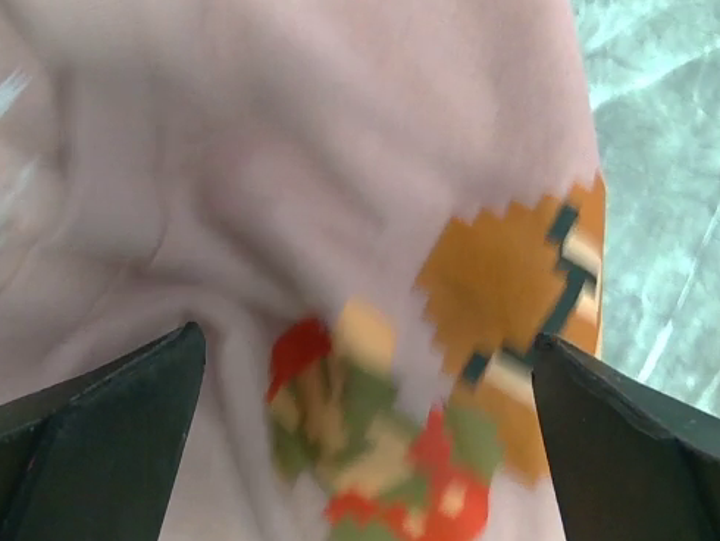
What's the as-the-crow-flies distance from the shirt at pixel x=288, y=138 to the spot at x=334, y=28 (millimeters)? Somewhere around 35 mm.
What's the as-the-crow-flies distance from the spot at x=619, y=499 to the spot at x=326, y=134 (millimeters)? Somewhere around 129 mm.
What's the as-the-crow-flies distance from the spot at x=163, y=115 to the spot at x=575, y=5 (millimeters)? Somewhere around 146 mm.
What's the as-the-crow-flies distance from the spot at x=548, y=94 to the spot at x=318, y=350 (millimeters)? Somewhere around 117 mm.
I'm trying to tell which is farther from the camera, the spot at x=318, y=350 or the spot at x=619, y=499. The spot at x=318, y=350, it's more distant.
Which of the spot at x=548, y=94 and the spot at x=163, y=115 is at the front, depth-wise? That's the spot at x=163, y=115.
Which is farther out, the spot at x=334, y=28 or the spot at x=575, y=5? It's the spot at x=575, y=5.
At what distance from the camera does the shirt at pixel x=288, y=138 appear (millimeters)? 174 mm from the camera.
